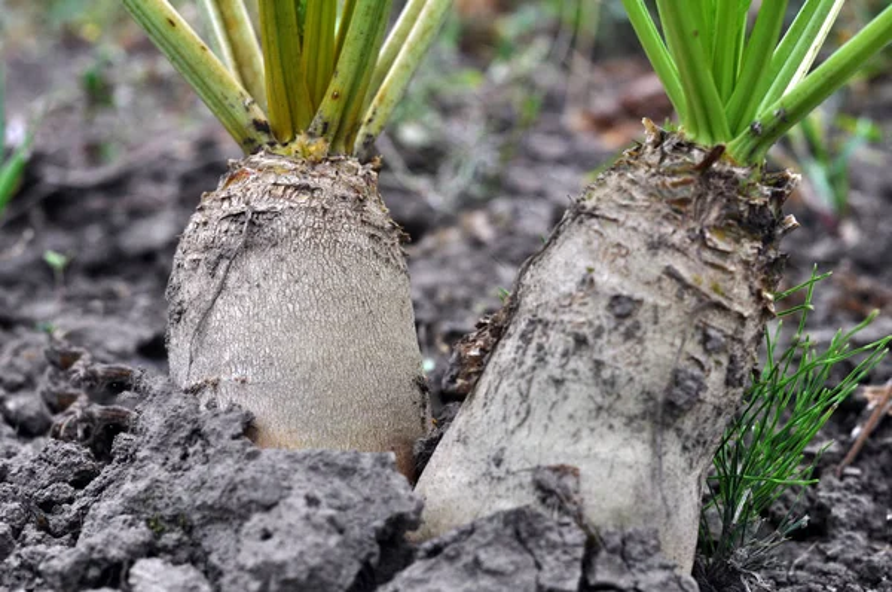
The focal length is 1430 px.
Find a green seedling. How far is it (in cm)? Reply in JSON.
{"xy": [778, 435], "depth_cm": 56.5}
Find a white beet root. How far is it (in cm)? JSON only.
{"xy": [622, 351], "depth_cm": 50.9}
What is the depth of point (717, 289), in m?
0.511
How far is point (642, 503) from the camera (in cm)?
50.6
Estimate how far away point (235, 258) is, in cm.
56.6
